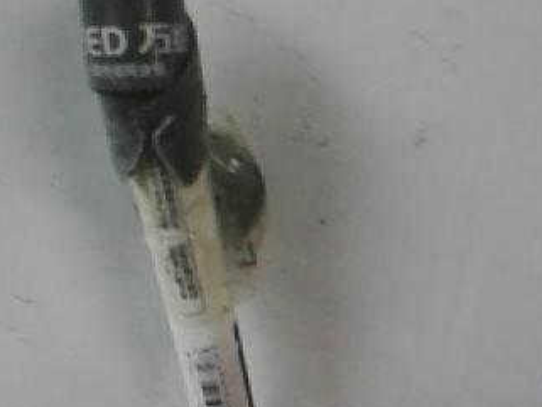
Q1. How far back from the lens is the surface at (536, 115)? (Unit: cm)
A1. 19.6 centimeters.

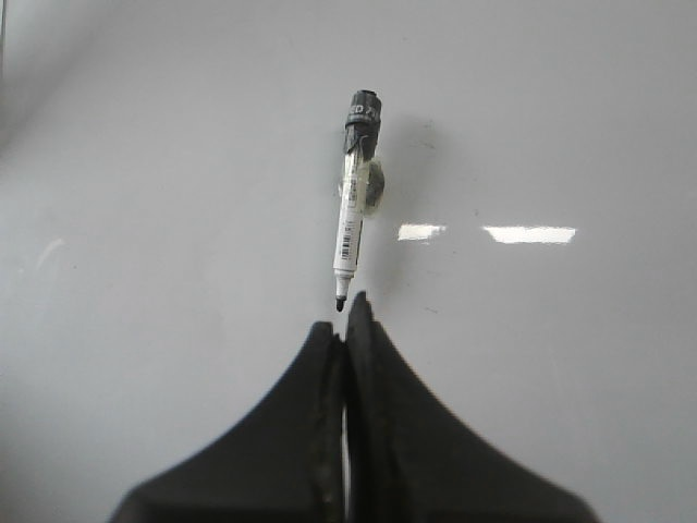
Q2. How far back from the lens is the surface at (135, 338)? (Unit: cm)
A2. 35.1 centimeters.

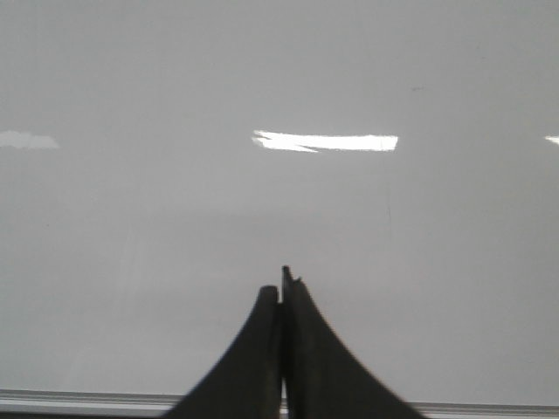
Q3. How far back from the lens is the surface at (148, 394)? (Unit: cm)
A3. 35.7 centimeters.

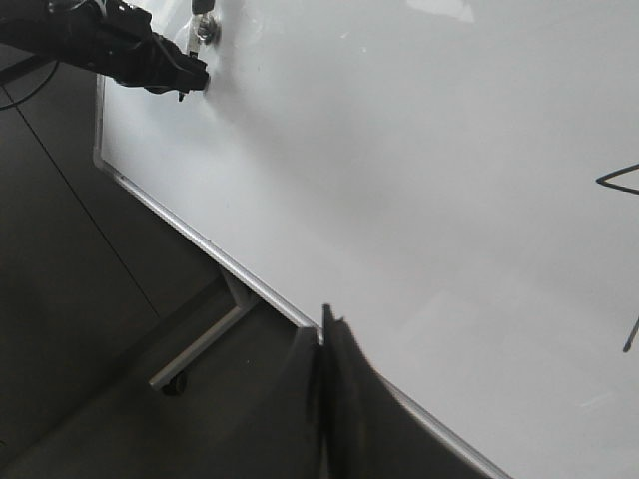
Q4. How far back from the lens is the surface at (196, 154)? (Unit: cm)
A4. 60.9 centimeters.

